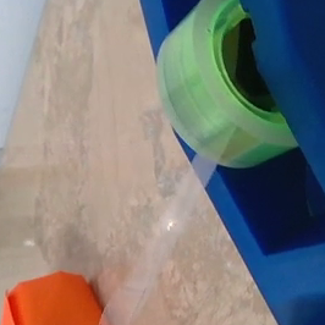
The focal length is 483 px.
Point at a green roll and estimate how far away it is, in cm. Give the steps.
Location: (221, 93)
Edge pixels: (189, 14), (246, 167)
Size in the image = √((246 - 189)² + (167 - 14)²) = 163 px
Real size ≈ 4.1 cm
Depth = focal length × real size / size in the image = 483 × 4.1 / 163 = 12.1 cm
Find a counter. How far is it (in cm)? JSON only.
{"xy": [87, 136], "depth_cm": 37.6}
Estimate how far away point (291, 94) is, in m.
0.108
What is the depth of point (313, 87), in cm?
10.4
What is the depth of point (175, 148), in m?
0.268
